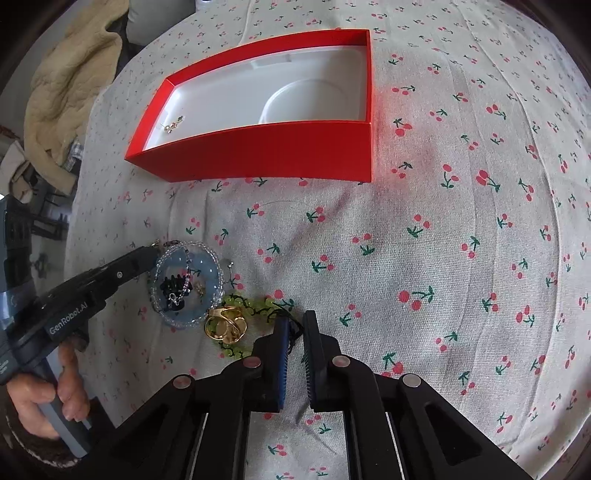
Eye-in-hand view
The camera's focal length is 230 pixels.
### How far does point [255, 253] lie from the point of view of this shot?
14.0 centimetres.

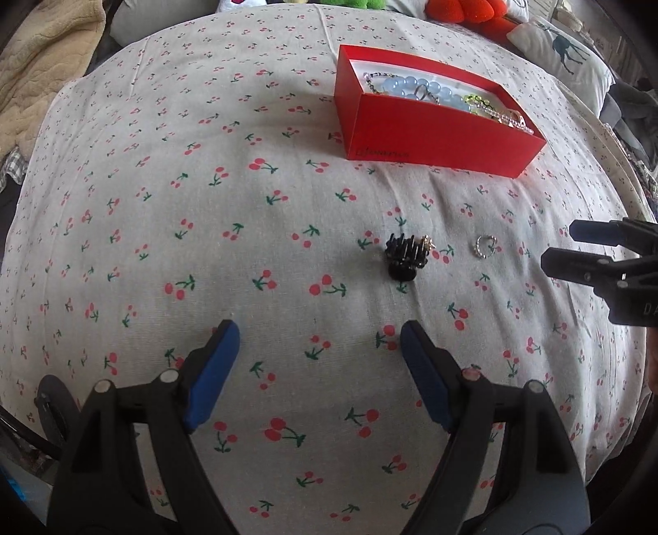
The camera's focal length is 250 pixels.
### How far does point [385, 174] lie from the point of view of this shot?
16.1 centimetres.

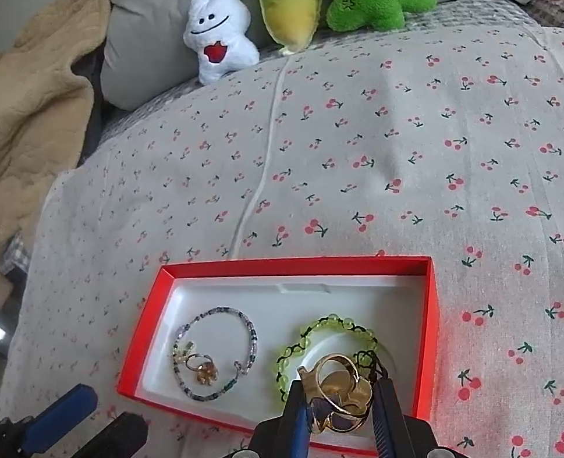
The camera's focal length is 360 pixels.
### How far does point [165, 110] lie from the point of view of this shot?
48.6 centimetres.

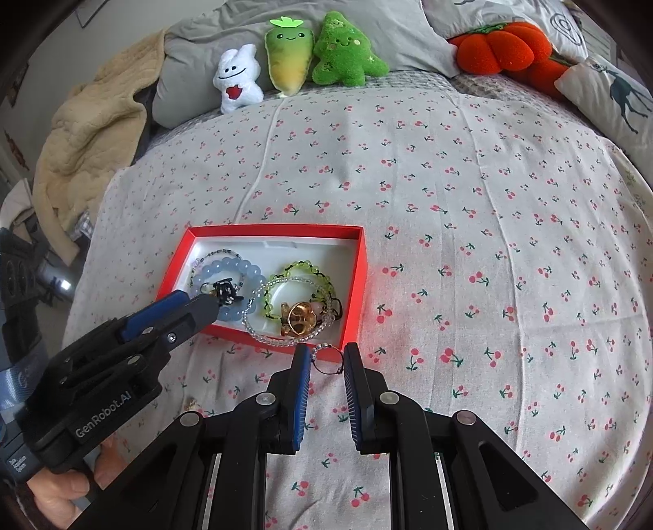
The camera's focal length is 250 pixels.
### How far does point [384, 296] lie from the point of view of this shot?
20.8 centimetres.

